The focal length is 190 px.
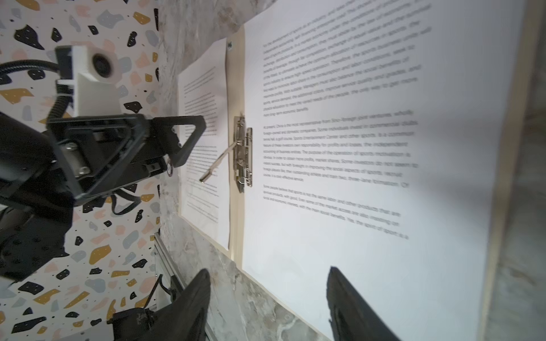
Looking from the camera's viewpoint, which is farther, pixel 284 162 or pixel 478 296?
pixel 284 162

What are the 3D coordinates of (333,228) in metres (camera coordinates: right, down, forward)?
(0.056, 0.049, 0.167)

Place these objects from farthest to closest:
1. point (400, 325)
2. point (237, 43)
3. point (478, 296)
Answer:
point (237, 43)
point (400, 325)
point (478, 296)

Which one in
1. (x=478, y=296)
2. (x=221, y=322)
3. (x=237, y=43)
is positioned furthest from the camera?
(x=221, y=322)

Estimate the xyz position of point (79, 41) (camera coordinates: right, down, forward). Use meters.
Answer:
(-0.474, -0.297, 0.476)

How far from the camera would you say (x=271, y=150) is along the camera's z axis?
0.718 feet

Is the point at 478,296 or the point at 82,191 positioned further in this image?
the point at 82,191

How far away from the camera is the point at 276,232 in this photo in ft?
0.72

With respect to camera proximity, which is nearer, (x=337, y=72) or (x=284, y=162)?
(x=337, y=72)

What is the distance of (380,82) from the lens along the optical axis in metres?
0.14

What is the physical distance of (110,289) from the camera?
24.87 inches

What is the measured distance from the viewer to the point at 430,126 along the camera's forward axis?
117 millimetres

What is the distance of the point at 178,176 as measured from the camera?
0.46m

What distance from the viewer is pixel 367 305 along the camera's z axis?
0.227ft

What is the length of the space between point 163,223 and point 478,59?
700 millimetres

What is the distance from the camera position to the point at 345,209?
15.9cm

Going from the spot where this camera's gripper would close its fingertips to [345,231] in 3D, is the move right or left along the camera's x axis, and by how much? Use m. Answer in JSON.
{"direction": "right", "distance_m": 0.065}

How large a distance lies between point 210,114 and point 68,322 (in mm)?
769

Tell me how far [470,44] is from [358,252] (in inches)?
5.51

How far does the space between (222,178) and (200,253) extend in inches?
7.21

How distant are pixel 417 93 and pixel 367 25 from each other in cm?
6.1

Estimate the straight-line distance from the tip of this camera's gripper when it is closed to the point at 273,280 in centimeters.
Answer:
15.3

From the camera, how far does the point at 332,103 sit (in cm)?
16.4

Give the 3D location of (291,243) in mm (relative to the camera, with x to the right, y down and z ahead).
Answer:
(24, 75, 203)

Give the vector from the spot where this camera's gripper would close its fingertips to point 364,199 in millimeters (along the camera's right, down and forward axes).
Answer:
(74, -29, 52)

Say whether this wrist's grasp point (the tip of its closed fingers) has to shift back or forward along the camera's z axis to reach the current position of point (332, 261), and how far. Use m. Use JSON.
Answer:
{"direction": "forward", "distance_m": 0.076}

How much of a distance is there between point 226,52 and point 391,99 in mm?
237
